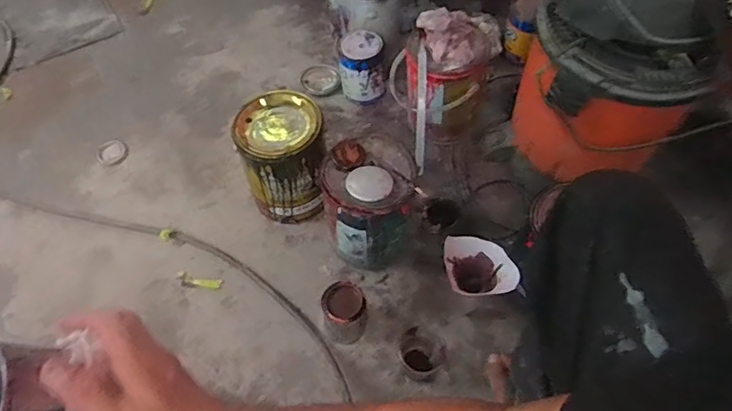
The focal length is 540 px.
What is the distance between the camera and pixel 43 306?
3.218 feet

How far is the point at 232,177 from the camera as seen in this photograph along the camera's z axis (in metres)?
1.172

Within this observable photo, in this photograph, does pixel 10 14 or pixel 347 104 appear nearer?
pixel 347 104

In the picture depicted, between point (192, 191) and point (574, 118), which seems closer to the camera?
point (574, 118)

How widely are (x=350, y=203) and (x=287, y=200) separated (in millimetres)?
190

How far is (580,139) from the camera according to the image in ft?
3.059

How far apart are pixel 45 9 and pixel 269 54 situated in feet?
2.297

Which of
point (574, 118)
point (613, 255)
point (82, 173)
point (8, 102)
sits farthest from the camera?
point (8, 102)

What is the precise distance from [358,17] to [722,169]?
87.1 cm

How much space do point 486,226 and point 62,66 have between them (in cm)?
111.8

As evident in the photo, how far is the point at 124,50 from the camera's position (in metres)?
1.393

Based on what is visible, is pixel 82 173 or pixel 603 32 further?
pixel 82 173

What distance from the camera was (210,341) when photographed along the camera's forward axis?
0.913 meters

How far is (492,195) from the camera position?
1.120 metres

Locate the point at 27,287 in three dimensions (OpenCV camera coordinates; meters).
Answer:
(-0.632, 0.154, 1.005)

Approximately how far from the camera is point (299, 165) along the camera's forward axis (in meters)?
0.958

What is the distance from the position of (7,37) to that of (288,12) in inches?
29.26

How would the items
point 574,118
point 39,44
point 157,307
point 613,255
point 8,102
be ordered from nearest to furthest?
point 613,255 → point 574,118 → point 157,307 → point 8,102 → point 39,44

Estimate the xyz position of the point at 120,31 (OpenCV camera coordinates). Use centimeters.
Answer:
(-65.5, -46.3, 143.3)

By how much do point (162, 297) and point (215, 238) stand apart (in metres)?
0.148

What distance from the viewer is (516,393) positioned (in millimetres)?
809

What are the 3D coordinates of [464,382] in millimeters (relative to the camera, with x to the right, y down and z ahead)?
(163, 294, 893)

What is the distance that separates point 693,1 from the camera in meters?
0.750
